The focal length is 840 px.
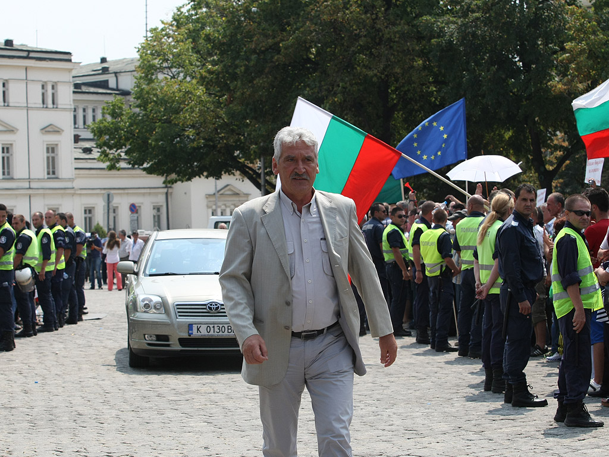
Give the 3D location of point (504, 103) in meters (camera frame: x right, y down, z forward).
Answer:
(6.18, -3.88, 26.09)

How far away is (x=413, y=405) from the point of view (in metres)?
8.27

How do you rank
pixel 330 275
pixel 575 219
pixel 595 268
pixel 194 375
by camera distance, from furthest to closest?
1. pixel 194 375
2. pixel 595 268
3. pixel 575 219
4. pixel 330 275

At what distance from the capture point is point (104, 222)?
235ft

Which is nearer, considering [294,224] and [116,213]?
[294,224]

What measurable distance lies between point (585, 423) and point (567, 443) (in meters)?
0.57

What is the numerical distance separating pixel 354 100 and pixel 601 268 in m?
21.3

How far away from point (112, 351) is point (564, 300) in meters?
7.76

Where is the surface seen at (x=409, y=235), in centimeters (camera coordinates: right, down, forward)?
(167, 12, 1341)

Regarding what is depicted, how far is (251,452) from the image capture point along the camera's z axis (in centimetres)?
652

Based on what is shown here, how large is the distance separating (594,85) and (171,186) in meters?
54.4

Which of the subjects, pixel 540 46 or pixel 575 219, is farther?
pixel 540 46

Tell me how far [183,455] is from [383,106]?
24639mm

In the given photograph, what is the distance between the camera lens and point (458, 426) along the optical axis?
725 centimetres

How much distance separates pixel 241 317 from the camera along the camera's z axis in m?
4.41

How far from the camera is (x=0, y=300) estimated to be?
1227cm

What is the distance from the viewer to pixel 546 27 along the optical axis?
25.9 meters

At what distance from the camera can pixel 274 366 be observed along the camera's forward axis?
449cm

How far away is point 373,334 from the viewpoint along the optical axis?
4.68 metres

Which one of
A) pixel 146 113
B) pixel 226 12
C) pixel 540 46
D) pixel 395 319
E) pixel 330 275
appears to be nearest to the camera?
pixel 330 275

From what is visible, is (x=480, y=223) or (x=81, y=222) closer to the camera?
(x=480, y=223)

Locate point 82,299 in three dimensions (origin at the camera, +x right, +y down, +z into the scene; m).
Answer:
(-4.88, 1.55, 18.50)

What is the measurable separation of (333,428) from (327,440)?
0.07 meters
